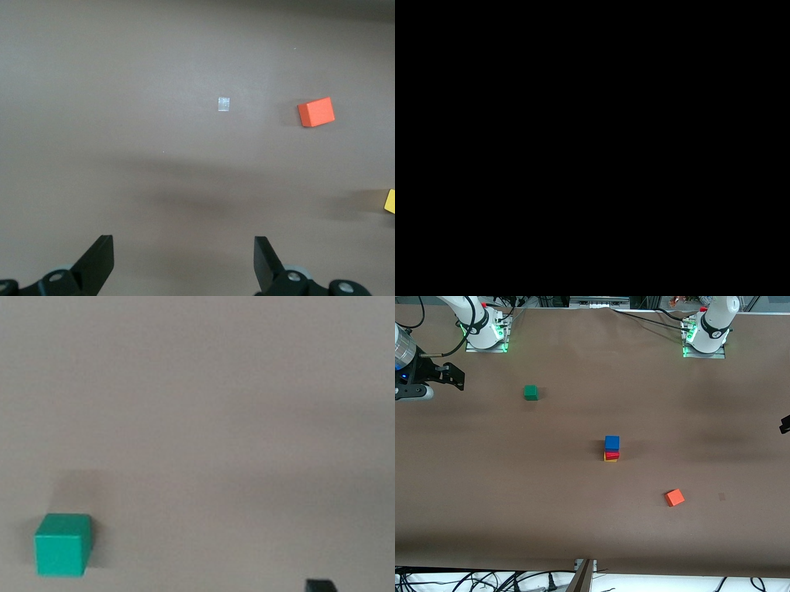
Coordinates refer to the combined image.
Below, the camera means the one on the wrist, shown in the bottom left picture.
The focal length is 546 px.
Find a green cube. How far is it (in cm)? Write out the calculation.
Position in the image: (61, 544)
Endpoints: (64, 513), (64, 577)
Span in pixels = 577 - 513 = 64 px
Real span: about 6.7 cm
Depth = focal length * real span / span in pixels = 546 * 6.7 / 64 = 57.2 cm
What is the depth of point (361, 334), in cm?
55.4
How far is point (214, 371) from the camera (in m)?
0.565
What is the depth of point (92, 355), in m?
0.563
